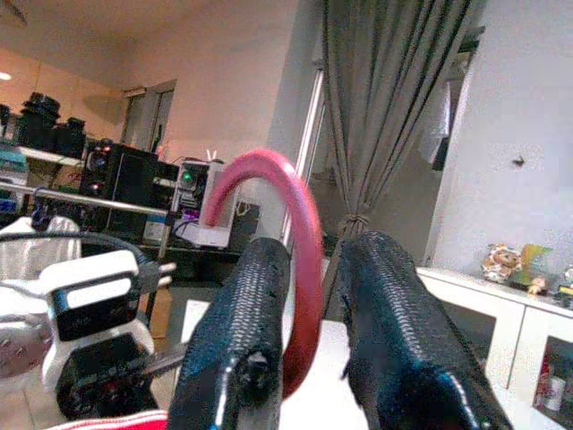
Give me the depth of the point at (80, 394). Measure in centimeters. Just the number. 20.2
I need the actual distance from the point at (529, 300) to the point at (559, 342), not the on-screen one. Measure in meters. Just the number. 0.114
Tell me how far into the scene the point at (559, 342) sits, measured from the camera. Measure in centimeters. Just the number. 89.1
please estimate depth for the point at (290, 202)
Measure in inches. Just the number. 3.4
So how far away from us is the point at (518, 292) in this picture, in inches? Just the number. 40.7
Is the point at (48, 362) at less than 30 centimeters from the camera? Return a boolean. True
